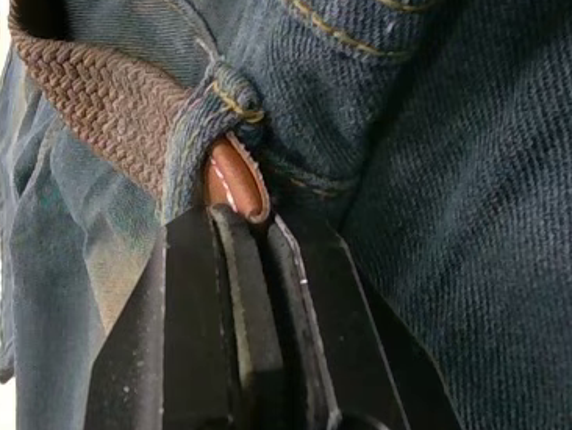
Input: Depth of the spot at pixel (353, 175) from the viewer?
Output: roughly 3.8 inches
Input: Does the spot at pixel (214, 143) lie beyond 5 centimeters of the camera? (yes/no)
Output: yes
